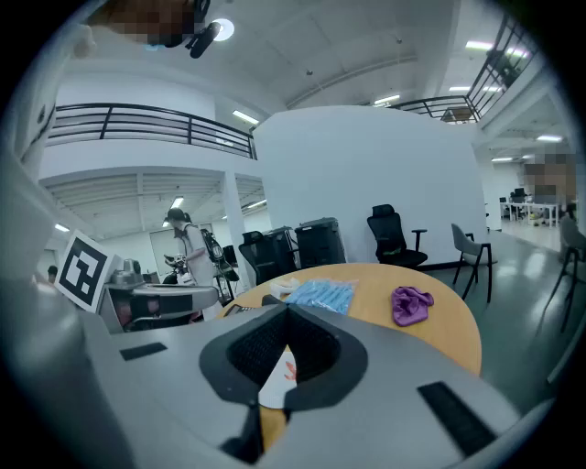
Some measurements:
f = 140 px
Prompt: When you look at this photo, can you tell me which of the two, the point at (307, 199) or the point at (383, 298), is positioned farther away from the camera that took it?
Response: The point at (307, 199).

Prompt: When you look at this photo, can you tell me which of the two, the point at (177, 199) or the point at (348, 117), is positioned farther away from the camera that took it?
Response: The point at (177, 199).

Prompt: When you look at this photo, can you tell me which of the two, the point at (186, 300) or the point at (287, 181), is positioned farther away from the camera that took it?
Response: The point at (287, 181).

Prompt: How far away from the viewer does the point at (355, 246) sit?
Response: About 212 centimetres.

